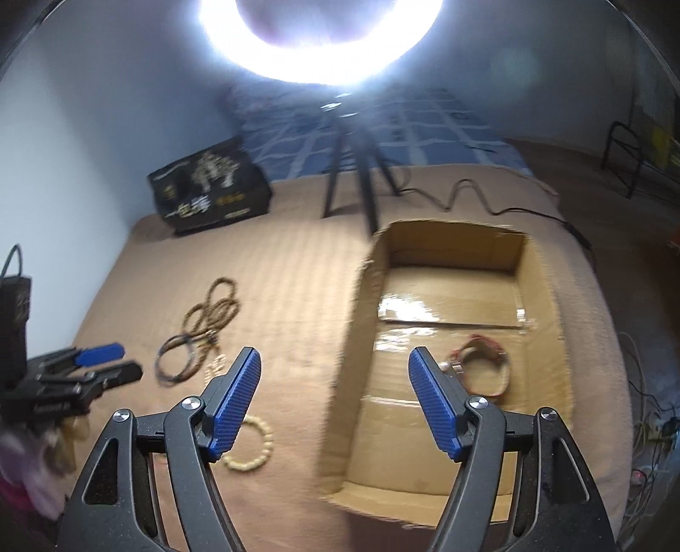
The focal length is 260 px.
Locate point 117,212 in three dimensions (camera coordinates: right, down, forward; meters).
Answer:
(-0.595, -0.192, 0.512)

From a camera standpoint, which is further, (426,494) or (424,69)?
(424,69)

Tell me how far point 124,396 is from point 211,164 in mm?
405

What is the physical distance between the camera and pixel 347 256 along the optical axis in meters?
0.340

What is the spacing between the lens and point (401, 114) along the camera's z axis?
73.9 cm

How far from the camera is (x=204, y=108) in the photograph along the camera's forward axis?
0.782 metres

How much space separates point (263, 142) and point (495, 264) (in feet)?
2.729

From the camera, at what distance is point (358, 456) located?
0.181m

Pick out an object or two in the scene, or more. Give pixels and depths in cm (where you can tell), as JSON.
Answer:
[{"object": "red bracelet", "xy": [485, 364]}, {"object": "cardboard box", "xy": [357, 322], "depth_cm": 21.5}, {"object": "cream bracelet", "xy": [251, 450]}]

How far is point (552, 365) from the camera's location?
0.148m

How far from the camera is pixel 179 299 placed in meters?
0.362

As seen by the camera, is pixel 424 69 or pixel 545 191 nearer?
pixel 545 191

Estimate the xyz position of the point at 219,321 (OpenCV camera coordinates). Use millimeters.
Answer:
(-149, 51, 313)

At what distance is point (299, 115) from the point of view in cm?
90.5

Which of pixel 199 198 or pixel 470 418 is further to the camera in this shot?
pixel 199 198

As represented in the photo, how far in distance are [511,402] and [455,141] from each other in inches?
23.96

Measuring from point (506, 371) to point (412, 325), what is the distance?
10.4 centimetres

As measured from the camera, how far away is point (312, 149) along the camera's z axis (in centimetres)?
64.9
